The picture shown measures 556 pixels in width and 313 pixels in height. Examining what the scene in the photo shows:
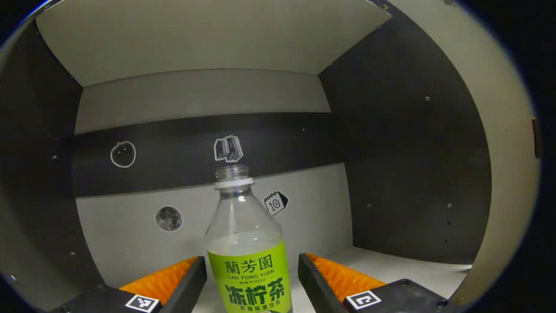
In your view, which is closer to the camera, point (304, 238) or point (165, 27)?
point (165, 27)

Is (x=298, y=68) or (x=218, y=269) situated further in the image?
(x=298, y=68)

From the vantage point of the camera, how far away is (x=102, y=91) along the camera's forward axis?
21.8 cm

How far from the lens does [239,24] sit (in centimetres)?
21.6

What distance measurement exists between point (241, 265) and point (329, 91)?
395mm

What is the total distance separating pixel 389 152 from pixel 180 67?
0.389m

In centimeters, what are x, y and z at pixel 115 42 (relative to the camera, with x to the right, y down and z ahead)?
(-21.9, -19.5, 15.4)

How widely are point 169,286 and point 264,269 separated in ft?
0.223

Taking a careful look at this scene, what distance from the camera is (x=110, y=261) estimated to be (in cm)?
17.2

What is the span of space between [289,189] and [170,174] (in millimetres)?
188

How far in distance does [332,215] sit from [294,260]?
118 millimetres

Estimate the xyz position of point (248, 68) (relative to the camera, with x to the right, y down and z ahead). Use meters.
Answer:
(-0.051, -0.196, 0.338)

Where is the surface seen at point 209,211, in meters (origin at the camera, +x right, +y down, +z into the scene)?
(-0.096, 0.090, 0.254)

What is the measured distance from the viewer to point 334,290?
84 millimetres

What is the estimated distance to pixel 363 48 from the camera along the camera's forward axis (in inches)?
10.85

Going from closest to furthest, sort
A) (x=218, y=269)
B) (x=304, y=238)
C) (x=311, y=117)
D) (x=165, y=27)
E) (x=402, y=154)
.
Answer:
(x=218, y=269) < (x=165, y=27) < (x=402, y=154) < (x=304, y=238) < (x=311, y=117)

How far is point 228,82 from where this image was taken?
0.314 m

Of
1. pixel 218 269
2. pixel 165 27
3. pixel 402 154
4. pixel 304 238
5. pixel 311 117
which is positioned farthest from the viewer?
pixel 311 117

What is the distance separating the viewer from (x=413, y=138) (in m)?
0.232

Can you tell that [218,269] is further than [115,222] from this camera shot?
No

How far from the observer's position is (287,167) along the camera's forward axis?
0.317m

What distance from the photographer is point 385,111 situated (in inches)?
10.75

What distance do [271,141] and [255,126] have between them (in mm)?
38
